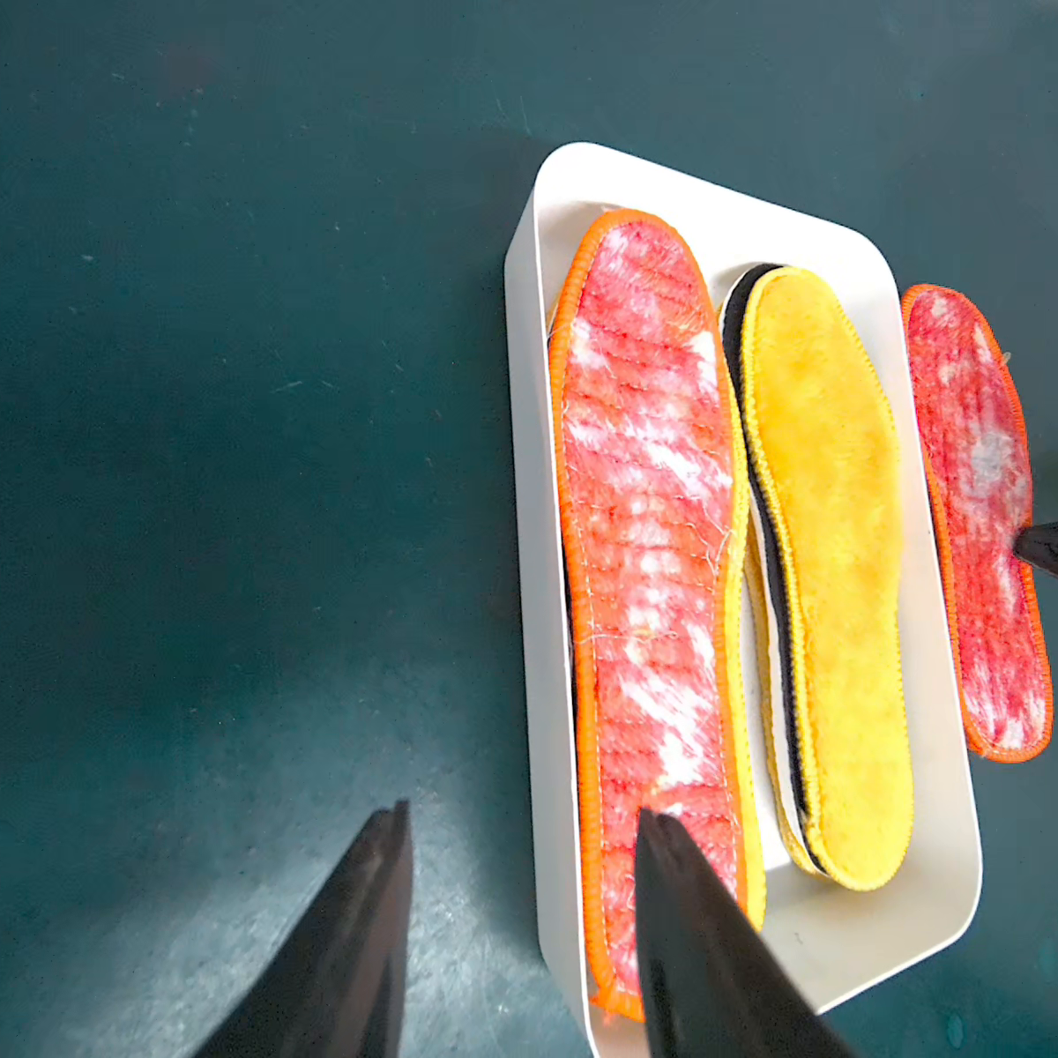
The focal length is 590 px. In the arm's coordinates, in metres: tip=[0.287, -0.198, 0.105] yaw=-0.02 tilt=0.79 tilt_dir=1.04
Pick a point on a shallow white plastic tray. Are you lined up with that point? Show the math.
Shallow white plastic tray: pixel (839, 938)
Spot straight below the gripper: (390, 754)
Offset right in the picture ≈ 0.165 m
Offset up in the picture ≈ -0.070 m
Picture right, in the arm's axes = (cos(yaw), sin(yaw)) = (cos(-0.02), sin(-0.02)) = (1.000, -0.020)
Picture up, in the arm's axes = (-sin(yaw), cos(yaw)) = (0.020, 1.000)
Move = offset right * picture right + offset up * picture up = 0.165 * (1.000, -0.020) + (-0.070) * (0.020, 1.000) = (0.164, -0.073) m
Target = tip + move = (0.287, -0.198) + (0.164, -0.073) = (0.451, -0.271) m
Distance to move = sqrt(0.164^2 + (-0.073)^2) = 0.180 m
Lined up (within 0.02 m)? 0.180 >= 0.02, so no
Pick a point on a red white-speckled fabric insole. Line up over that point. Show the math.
Red white-speckled fabric insole: pixel (963, 387)
Spot straight below the gripper: (390, 754)
Offset right in the picture ≈ 0.303 m
Offset up in the picture ≈ 0.159 m
Picture right, in the arm's axes = (cos(yaw), sin(yaw)) = (cos(-0.02), sin(-0.02)) = (1.000, -0.020)
Picture up, in the arm's axes = (-sin(yaw), cos(yaw)) = (0.020, 1.000)
Move = offset right * picture right + offset up * picture up = 0.303 * (1.000, -0.020) + 0.159 * (0.020, 1.000) = (0.306, 0.153) m
Target = tip + move = (0.287, -0.198) + (0.306, 0.153) = (0.593, -0.045) m
Distance to move = sqrt(0.306^2 + 0.153^2) = 0.342 m
Lined up to begin with (within 0.02 m)? 0.342 >= 0.02, so no
